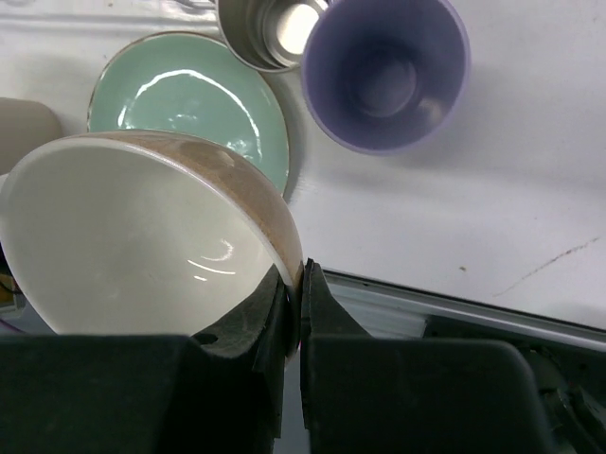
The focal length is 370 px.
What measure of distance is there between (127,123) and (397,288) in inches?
12.10

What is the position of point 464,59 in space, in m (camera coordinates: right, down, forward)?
(0.077, -0.083, 0.185)

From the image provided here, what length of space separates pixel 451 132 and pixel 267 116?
15.8 centimetres

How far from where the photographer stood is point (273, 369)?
0.251ft

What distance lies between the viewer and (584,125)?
29.7 cm

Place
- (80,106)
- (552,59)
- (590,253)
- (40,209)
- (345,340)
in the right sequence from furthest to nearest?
(80,106) → (590,253) → (552,59) → (40,209) → (345,340)

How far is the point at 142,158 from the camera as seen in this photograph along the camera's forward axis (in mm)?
152

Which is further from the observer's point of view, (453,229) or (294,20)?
(453,229)

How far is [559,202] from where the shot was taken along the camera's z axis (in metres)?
0.319

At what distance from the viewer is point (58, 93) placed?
1.199 ft

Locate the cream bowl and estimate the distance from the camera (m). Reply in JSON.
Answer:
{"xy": [142, 246], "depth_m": 0.179}

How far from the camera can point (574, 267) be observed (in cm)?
33.5

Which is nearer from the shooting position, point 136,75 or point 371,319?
point 136,75

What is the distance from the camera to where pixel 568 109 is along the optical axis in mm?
295

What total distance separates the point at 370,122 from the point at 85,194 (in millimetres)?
217

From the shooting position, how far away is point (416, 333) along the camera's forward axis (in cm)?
38.0

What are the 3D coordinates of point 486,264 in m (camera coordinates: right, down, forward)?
(0.165, 0.037, 0.348)

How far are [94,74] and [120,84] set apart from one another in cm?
4.2
